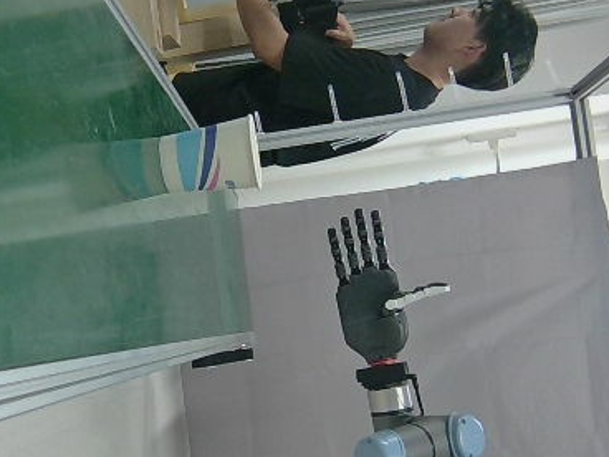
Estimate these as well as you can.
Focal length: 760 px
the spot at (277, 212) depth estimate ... 164 centimetres.
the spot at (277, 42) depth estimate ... 183 centimetres.
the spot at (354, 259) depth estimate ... 131 centimetres.
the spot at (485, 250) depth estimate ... 163 centimetres.
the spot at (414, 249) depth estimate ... 163 centimetres.
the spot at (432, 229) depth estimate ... 163 centimetres.
